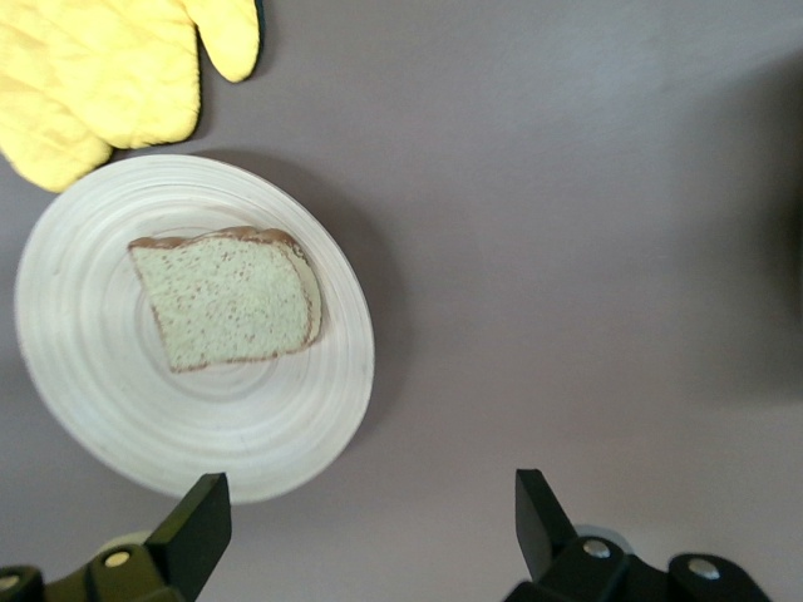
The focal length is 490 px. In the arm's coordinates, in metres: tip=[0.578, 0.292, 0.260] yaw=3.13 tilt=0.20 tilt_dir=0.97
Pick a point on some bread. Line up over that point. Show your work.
Bread: at (232, 294)
Where the gripper would land: (423, 288)
Gap right in the picture ≈ -0.150 m
Gap up in the picture ≈ 0.003 m
Picture right, in the arm's axes = (cos(yaw), sin(yaw)) = (cos(3.13), sin(3.13)) = (-1.000, 0.012)
Picture up, in the arm's axes = (-sin(yaw), cos(yaw)) = (-0.012, -1.000)
Move = gap right × picture right + gap up × picture up = -0.150 × (-1.000, 0.012) + 0.003 × (-0.012, -1.000) = (0.150, -0.005) m
New position = tip + move = (0.578, 0.292) + (0.150, -0.005) = (0.728, 0.287) m
Length of the move = √(0.150² + (-0.005)²) = 0.150 m
Lined up before moving (within 0.02 m)? 0.150 ≥ 0.02, so no
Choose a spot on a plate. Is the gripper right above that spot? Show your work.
Plate: at (269, 423)
Where the gripper would land: (423, 288)
Gap right in the picture ≈ -0.138 m
Gap up in the picture ≈ -0.124 m
Picture right, in the arm's axes = (cos(yaw), sin(yaw)) = (cos(3.13), sin(3.13)) = (-1.000, 0.012)
Picture up, in the arm's axes = (-sin(yaw), cos(yaw)) = (-0.012, -1.000)
Move = gap right × picture right + gap up × picture up = -0.138 × (-1.000, 0.012) + (-0.124) × (-0.012, -1.000) = (0.139, 0.122) m
New position = tip + move = (0.578, 0.292) + (0.139, 0.122) = (0.717, 0.414) m
Length of the move = √(0.139² + 0.122²) = 0.185 m
Lined up (within 0.02 m)? 0.185 ≥ 0.02, so no
